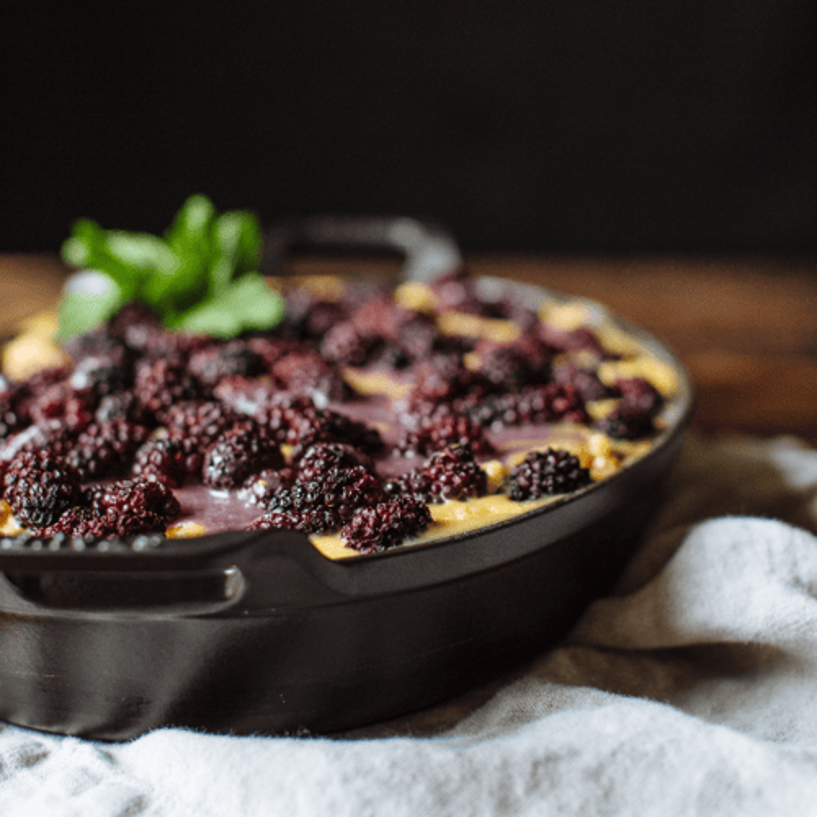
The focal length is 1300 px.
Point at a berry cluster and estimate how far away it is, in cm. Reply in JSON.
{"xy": [546, 476], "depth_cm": 32.9}
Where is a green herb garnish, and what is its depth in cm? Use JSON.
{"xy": [175, 273], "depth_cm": 43.1}
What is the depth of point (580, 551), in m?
0.328
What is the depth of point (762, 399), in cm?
49.8
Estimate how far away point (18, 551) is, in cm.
27.7
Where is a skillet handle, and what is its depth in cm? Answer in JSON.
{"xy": [368, 237], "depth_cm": 52.1}
